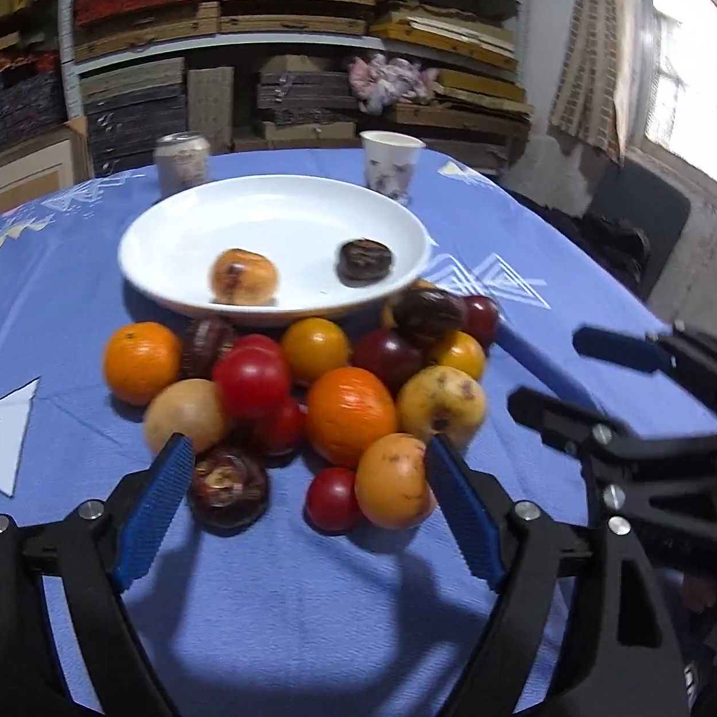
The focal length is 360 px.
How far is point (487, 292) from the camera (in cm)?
27.7
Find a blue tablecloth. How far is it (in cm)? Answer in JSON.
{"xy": [25, 290], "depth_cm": 27.1}
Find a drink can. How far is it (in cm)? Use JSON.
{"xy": [182, 162], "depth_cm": 34.0}
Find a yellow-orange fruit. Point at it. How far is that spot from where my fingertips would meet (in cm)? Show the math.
Where the fingertips would meet: pixel (306, 440), depth ≈ 13.1 cm
Yellow-orange fruit: pixel (244, 276), depth ≈ 20.6 cm
Forward = object depth − fingertip depth = 20.6 − 13.1 = 7.5 cm
Right of the fingertips ≈ -3.7 cm
Down from the fingertips ≈ -7.7 cm
Distance = √(forward² + right² + down²) = √(7.5² + (-3.7)² + (-7.7)²) = 11.4 cm
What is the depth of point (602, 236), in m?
0.77
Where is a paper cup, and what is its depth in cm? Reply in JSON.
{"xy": [390, 160], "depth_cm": 35.5}
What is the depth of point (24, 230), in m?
0.37
